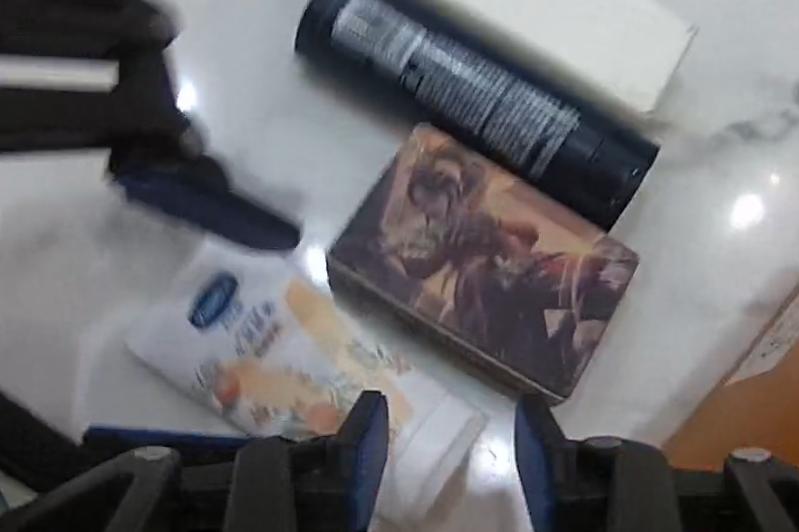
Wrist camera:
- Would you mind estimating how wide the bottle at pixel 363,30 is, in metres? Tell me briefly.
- Roughly 0.034 m.
